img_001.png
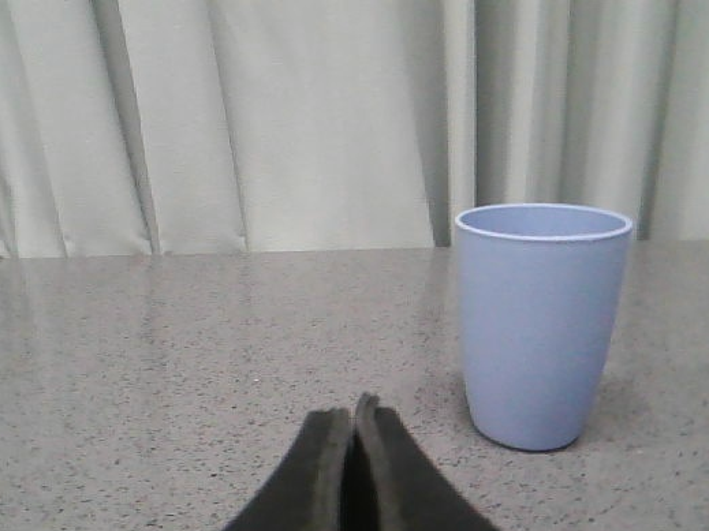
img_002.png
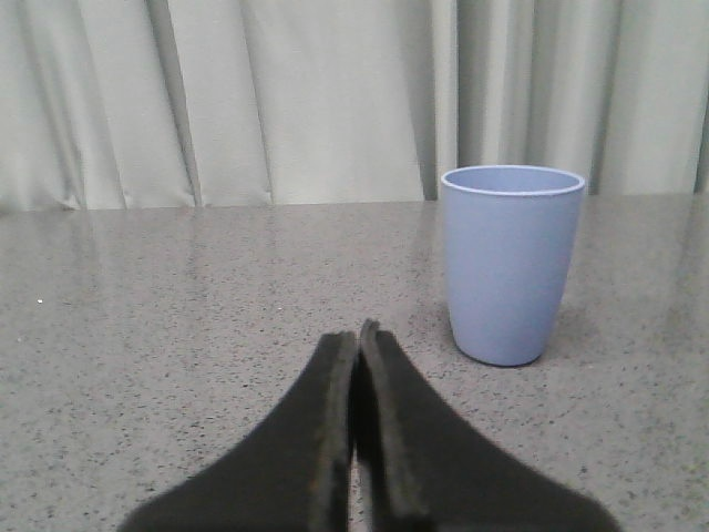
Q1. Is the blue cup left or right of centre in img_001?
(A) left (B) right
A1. B

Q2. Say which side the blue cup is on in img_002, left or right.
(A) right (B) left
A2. A

